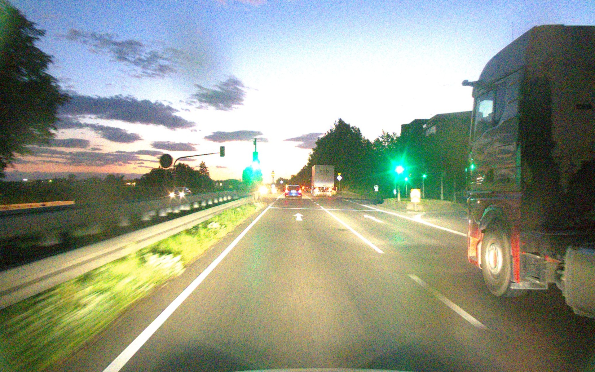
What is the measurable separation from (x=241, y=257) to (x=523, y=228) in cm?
573

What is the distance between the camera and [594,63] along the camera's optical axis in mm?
5889

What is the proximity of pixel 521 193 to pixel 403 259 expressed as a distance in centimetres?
412

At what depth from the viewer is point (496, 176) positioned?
742 cm

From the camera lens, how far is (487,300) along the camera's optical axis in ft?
22.5

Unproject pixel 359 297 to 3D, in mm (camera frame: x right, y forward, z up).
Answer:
(784, 6852, -1496)

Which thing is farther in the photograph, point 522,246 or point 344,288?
point 344,288

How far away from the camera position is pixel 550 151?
586 cm

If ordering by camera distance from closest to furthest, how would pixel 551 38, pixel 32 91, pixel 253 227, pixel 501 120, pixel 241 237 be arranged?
pixel 551 38
pixel 501 120
pixel 241 237
pixel 253 227
pixel 32 91

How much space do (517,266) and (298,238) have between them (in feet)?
26.6

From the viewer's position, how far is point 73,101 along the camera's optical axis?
29445 millimetres

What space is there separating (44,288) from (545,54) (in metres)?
6.21

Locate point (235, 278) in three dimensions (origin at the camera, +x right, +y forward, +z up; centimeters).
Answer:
(-108, 812, -147)

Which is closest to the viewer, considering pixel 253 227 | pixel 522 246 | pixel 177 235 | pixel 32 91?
pixel 522 246

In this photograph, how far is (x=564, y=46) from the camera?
5871 millimetres

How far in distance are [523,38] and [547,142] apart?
1674mm

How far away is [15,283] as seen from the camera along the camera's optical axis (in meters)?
4.45

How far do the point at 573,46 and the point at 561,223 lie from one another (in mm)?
2004

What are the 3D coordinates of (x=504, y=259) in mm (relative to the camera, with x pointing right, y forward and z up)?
(2879, 7144, -1038)

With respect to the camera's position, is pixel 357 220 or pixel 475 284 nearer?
pixel 475 284

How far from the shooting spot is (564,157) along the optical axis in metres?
5.82

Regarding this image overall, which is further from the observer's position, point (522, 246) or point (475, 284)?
point (475, 284)

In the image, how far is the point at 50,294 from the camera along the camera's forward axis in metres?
5.29
